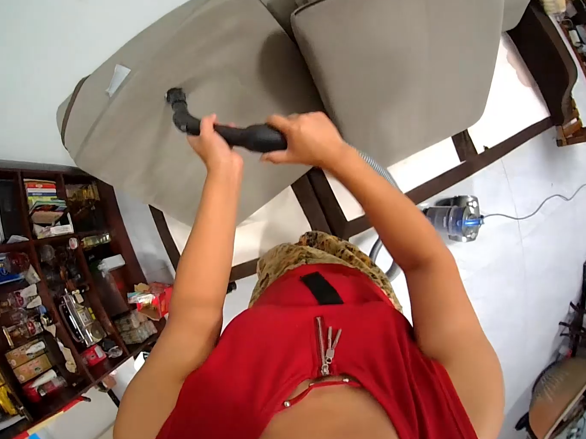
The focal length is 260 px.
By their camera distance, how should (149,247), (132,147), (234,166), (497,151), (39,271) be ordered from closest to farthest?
(234,166) → (132,147) → (39,271) → (497,151) → (149,247)

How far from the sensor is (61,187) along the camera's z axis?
3.472 ft

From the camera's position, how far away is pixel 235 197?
415 mm

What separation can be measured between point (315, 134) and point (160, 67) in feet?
1.514

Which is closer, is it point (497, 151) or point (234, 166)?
point (234, 166)

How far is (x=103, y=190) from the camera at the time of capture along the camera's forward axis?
4.858ft

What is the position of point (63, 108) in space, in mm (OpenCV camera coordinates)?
(-898, -417, 666)

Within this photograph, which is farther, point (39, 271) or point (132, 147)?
point (39, 271)

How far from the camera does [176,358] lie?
250 mm

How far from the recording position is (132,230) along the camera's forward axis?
1.509 metres

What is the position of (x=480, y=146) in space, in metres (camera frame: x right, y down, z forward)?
(0.935, -0.325, 1.023)

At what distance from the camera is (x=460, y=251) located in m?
1.534

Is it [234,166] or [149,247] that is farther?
[149,247]

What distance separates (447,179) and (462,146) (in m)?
0.179

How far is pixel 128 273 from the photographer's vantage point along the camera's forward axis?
1464 millimetres

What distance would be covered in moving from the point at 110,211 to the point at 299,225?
4.342ft

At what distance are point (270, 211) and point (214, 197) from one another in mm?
757

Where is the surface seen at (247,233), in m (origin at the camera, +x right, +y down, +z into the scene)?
(-0.199, 0.060, 1.144)

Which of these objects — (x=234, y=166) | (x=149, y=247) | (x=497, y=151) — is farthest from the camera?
(x=149, y=247)

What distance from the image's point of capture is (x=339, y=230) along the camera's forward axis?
1.130 meters

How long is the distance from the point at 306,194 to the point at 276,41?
680 millimetres

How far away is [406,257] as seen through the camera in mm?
364

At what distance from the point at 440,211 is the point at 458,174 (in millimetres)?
206
